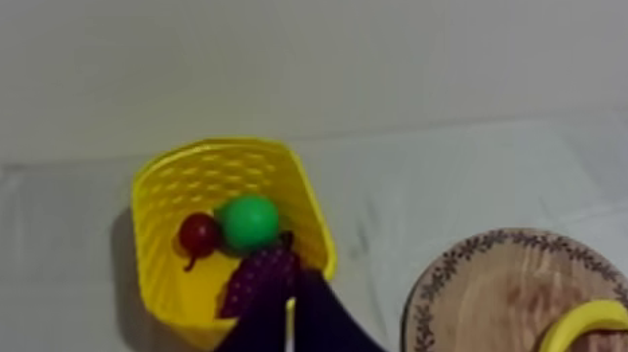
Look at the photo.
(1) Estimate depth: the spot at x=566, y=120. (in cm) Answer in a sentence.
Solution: From where the picture was taken, the spot at x=566, y=120 is about 80.4 centimetres away.
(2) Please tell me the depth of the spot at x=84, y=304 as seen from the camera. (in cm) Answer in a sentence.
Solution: In this image, the depth of the spot at x=84, y=304 is roughly 55.4 centimetres.
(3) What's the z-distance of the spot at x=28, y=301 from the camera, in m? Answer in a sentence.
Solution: In camera coordinates, the spot at x=28, y=301 has a depth of 0.547 metres.
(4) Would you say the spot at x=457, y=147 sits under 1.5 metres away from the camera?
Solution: Yes
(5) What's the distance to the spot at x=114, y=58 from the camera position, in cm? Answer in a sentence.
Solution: The camera is separated from the spot at x=114, y=58 by 61.0 centimetres.
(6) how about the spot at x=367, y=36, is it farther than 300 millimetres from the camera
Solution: Yes
